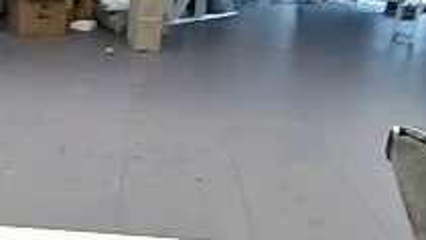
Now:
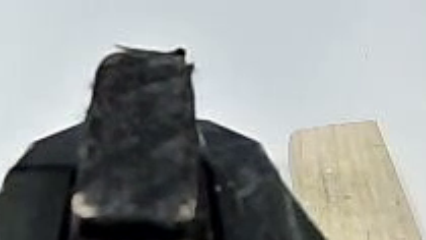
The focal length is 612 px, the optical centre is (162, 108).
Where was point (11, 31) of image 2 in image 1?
out of view
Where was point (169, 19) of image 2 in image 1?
out of view
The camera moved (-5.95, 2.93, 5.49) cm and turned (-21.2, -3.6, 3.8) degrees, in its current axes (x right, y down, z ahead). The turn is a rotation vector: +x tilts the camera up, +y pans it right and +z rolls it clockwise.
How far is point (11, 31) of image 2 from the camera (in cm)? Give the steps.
Match in image 1: out of view, so can't triangulate
Depth ≈ 32.5 cm
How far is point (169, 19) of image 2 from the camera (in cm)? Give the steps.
Match in image 1: out of view, so can't triangulate
Depth ≈ 33.4 cm
